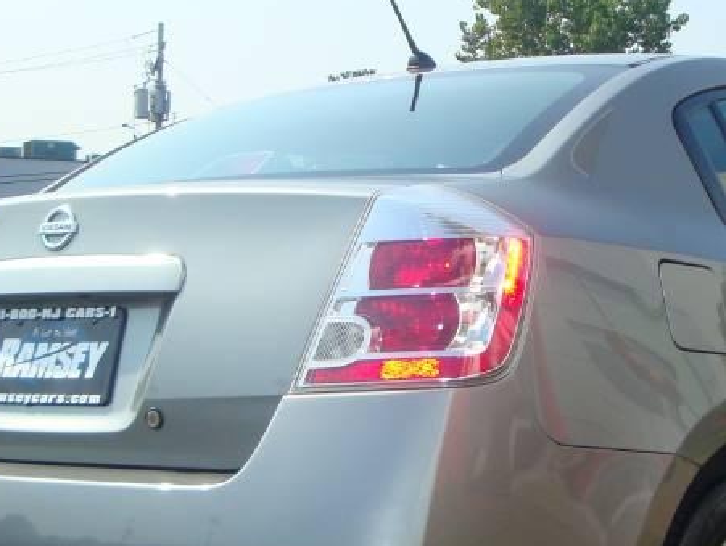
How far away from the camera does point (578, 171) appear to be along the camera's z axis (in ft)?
11.1

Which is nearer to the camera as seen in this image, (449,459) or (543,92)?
(449,459)

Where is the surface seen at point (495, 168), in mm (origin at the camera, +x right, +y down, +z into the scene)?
(274, -217, 3353)

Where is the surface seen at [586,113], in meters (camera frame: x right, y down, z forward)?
(0.50, -0.36, 3.59)

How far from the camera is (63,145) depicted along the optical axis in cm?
6829

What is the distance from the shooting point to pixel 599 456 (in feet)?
9.91

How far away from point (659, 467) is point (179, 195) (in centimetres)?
110

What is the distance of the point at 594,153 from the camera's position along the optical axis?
347 centimetres

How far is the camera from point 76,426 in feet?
10.4

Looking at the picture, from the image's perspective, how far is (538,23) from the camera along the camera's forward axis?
205ft

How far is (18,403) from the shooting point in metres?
3.29

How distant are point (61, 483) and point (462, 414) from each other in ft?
2.63

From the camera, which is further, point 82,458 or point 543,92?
point 543,92

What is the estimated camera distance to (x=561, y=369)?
298cm

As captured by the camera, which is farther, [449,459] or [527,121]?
[527,121]

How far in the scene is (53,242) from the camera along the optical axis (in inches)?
133

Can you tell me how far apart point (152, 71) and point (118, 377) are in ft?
179

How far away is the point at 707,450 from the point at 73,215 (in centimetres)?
140

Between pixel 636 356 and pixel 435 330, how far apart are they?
0.47m

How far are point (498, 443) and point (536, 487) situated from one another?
0.39 ft

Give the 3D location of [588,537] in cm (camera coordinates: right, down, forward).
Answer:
(42, 49, 299)
